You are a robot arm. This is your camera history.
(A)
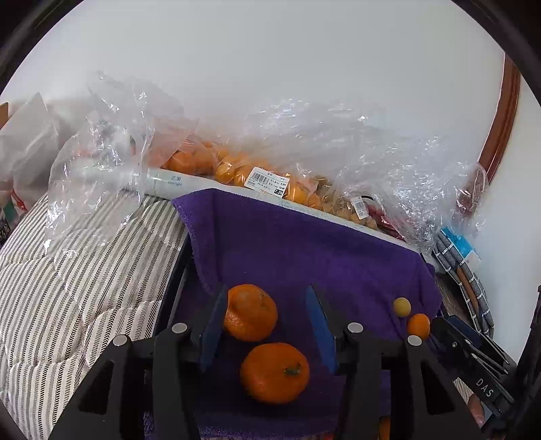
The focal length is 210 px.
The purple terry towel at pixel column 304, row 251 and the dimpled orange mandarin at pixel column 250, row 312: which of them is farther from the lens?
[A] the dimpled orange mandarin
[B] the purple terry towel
B

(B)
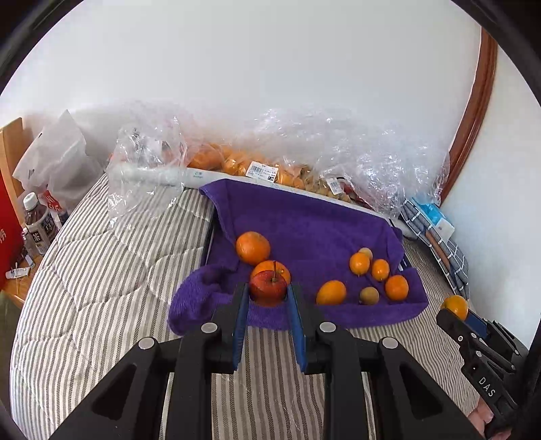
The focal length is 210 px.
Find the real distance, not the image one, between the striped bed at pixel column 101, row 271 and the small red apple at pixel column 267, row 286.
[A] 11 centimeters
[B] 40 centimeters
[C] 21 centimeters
C

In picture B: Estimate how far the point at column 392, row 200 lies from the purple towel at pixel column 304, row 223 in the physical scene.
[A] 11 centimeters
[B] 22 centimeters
B

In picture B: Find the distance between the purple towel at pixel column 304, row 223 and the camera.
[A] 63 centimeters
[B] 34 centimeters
B

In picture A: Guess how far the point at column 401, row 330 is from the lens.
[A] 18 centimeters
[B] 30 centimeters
A

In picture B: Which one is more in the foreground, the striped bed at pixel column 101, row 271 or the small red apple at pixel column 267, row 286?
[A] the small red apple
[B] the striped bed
A

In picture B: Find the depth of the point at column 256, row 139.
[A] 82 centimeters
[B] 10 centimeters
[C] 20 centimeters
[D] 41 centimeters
D

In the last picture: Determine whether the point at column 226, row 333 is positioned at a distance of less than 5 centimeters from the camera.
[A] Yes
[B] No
B

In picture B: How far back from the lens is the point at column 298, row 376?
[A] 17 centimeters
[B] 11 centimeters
A

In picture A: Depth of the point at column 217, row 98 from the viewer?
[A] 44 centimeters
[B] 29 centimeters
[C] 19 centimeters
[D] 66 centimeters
B

